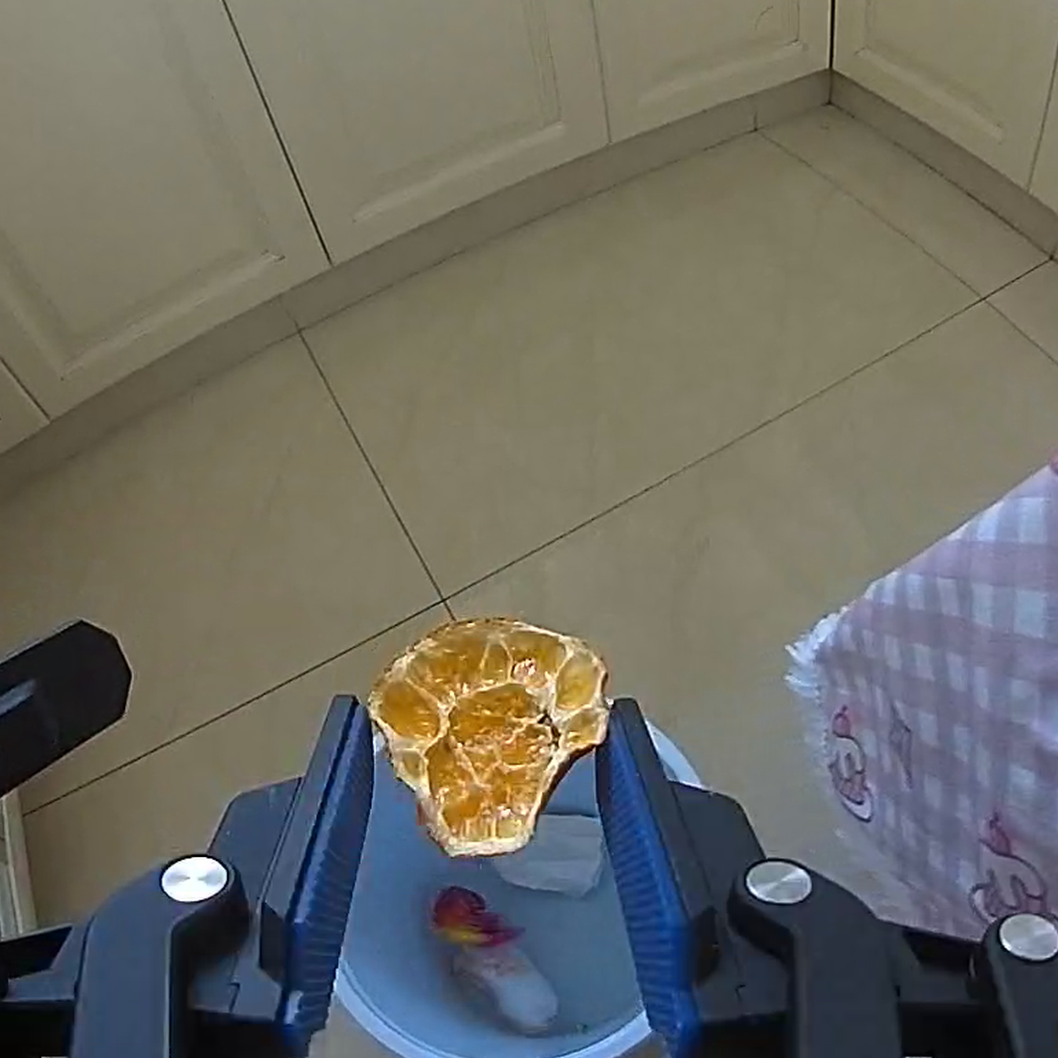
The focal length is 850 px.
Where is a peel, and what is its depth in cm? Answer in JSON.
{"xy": [489, 749], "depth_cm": 12.0}
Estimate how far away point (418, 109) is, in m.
0.958
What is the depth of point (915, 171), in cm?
110.4
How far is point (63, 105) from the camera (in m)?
0.750
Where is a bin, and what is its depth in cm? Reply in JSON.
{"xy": [482, 1047], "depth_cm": 44.9}
